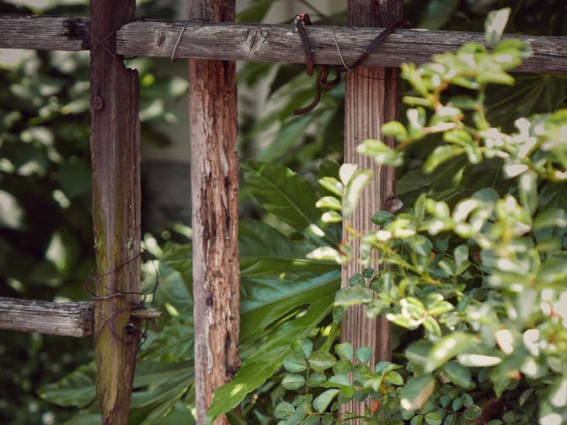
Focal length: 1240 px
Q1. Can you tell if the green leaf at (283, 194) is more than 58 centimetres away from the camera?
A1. Yes.

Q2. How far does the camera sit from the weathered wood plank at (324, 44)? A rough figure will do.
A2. The camera is 103 centimetres from the weathered wood plank at (324, 44).

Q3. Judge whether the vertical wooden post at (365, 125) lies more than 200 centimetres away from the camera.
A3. No.

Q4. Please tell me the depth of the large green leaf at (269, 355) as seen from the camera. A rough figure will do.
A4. Maybe 110 centimetres.

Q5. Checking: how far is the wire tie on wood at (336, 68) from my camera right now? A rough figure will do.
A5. I'd estimate 104 centimetres.

